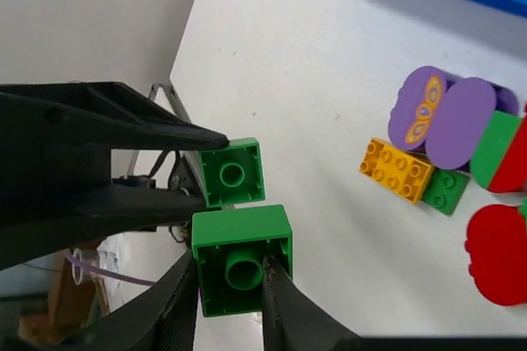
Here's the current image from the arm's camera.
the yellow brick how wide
About 2.9 cm.

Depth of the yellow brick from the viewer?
It's roughly 32.8 cm from the lens.

